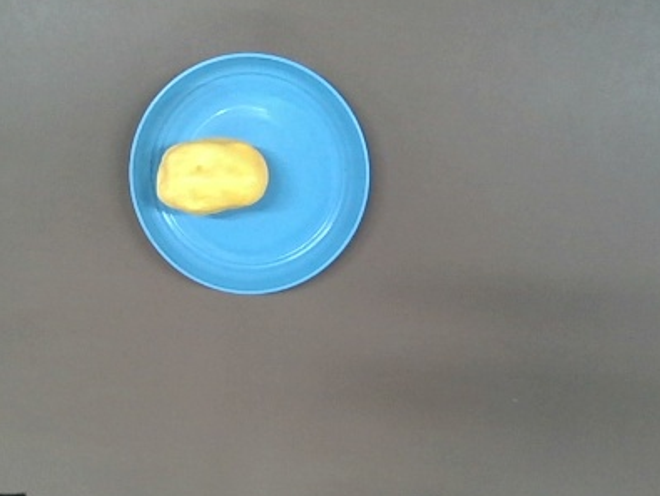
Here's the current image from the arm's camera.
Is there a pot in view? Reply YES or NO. NO
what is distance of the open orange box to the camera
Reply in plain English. This image doesn't seem to have an open orange box in it.
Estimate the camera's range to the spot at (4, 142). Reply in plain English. Approximately 21.2 inches.
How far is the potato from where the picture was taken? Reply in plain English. About 19.8 inches from the camera.
